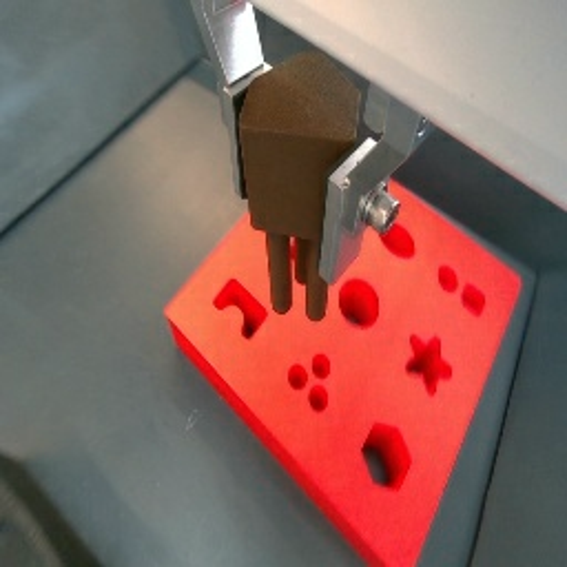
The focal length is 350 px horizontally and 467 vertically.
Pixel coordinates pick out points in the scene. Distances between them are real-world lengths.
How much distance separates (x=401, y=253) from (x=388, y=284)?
0.164ft

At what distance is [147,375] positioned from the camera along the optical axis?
1.034 ft

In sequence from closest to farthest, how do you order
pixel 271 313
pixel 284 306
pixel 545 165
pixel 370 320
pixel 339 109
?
pixel 545 165
pixel 339 109
pixel 284 306
pixel 271 313
pixel 370 320

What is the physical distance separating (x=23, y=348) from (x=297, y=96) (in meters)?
0.328

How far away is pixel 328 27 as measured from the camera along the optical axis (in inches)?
3.24

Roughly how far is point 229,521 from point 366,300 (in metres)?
0.183

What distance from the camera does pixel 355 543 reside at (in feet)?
0.841

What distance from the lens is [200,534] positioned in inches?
10.52

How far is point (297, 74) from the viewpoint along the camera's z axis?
130 millimetres

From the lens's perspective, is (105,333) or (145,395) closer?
(145,395)

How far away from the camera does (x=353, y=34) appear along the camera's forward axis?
0.257 feet

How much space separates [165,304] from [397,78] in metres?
0.306

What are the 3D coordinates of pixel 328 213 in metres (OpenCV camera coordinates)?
(0.017, -0.017, 0.115)

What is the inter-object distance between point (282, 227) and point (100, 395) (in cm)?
24.6

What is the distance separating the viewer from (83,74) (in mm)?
410

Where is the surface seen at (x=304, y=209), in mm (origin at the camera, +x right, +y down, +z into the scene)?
(11, -22, 134)

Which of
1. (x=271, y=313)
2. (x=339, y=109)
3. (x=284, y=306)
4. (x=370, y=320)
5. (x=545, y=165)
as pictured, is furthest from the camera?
(x=370, y=320)

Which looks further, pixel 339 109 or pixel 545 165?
pixel 339 109

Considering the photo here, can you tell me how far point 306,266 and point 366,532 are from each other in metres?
0.152

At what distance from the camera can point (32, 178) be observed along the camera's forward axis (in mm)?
380

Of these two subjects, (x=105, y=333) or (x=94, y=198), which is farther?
(x=94, y=198)

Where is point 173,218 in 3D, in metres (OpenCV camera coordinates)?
(-0.116, -0.055, 0.387)

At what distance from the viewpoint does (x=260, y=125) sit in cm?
11.7
